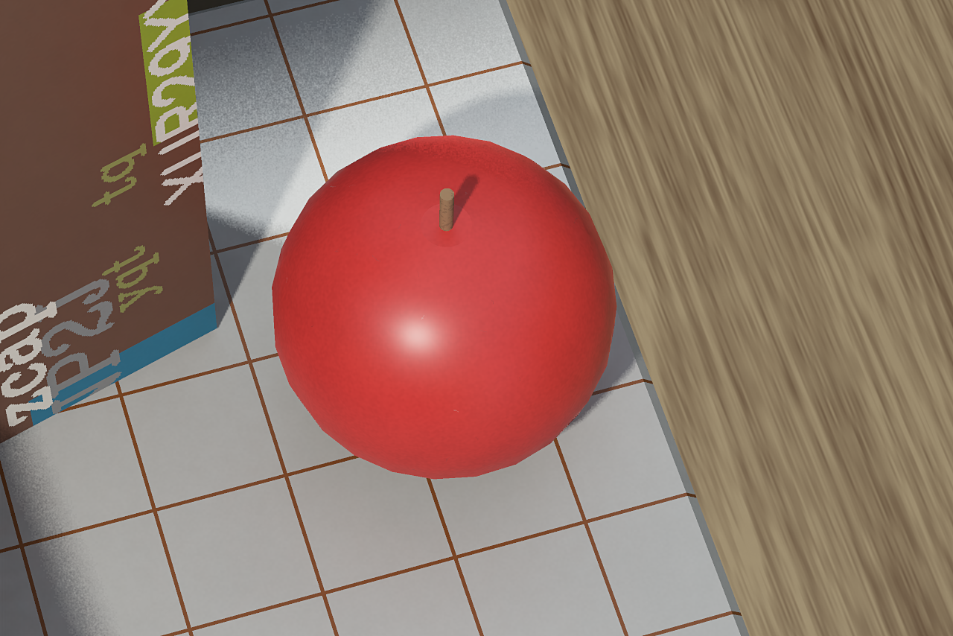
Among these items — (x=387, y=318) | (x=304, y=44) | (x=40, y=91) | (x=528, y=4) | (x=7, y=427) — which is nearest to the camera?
(x=40, y=91)

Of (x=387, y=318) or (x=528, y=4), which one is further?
(x=528, y=4)

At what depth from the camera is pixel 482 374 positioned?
585mm

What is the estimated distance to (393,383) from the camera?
586 mm

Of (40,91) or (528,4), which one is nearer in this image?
(40,91)

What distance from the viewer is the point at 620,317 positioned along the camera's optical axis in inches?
25.44

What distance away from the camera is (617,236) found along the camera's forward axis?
65.87 inches

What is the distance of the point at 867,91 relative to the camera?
171.9 centimetres

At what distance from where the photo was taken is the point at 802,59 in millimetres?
1728

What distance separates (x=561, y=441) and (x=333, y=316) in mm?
65

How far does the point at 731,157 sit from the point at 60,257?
44.49 inches

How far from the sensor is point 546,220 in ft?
1.948

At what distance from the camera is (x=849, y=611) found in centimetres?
157.4

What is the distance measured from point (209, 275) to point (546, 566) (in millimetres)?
83

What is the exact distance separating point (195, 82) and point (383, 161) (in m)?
0.083

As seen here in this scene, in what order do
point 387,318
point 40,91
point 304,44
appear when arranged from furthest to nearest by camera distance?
point 304,44, point 387,318, point 40,91

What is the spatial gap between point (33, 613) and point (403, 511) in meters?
0.071

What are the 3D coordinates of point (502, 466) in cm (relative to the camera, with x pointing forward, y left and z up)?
(60.7, -0.5, -2.7)

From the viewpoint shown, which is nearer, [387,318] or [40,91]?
[40,91]

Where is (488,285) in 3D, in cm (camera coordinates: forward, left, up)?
(58.4, -0.2, 0.6)

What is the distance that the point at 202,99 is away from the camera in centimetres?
66.9

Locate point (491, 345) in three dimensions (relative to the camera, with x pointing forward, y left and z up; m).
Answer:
(0.584, -0.003, -0.005)

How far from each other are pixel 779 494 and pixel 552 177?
101.3 centimetres
